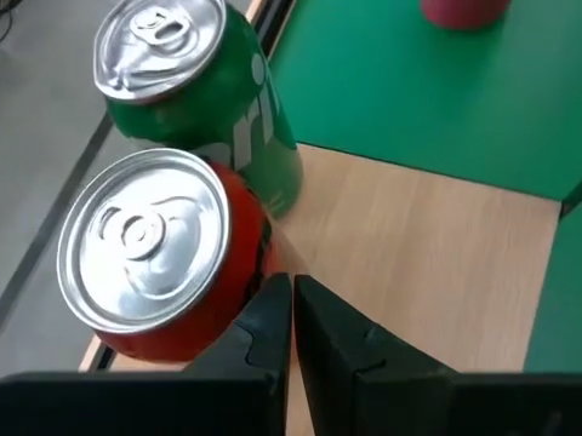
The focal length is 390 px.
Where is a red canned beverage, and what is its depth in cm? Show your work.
Pixel: (170, 258)
Opposite edges: (90, 326), (236, 174)
Apparent size = √((236 - 90)² + (326 - 174)²) = 211 px
Actual size ≈ 6.0 cm
Depth = focal length × actual size / apparent size = 390 × 6.0 / 211 = 11.1 cm
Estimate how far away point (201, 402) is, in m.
0.035
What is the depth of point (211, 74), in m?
0.129
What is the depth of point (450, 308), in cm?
18.8
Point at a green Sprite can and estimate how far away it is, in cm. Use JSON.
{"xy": [181, 68], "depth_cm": 12.6}
